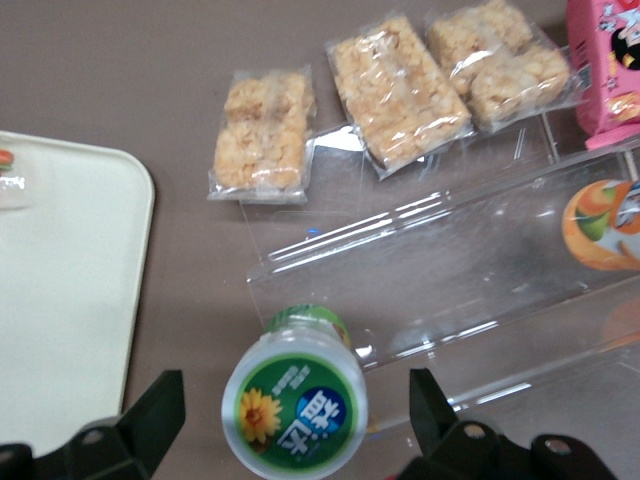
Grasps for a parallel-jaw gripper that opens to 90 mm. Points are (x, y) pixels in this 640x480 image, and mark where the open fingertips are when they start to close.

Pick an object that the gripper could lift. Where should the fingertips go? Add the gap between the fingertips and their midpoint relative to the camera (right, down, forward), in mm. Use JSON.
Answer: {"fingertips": [[210, 126], [330, 131]], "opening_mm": 89, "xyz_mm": [-40, -83, 286]}

